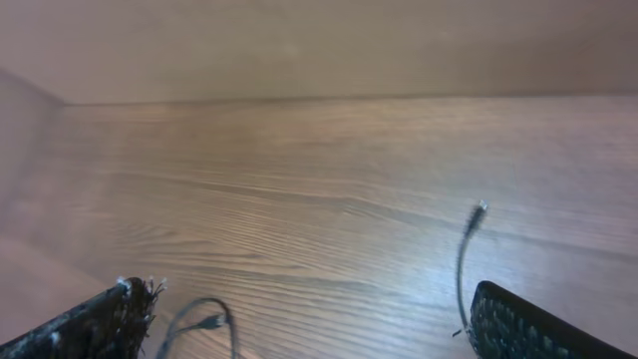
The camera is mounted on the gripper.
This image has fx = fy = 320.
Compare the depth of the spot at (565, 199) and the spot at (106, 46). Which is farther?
The spot at (106, 46)
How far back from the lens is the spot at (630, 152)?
32.1 cm
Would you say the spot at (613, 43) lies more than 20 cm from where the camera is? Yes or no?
Yes
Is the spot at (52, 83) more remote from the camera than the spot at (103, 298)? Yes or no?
Yes
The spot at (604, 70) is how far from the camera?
32.5 cm
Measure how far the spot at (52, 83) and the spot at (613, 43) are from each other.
105.5 cm
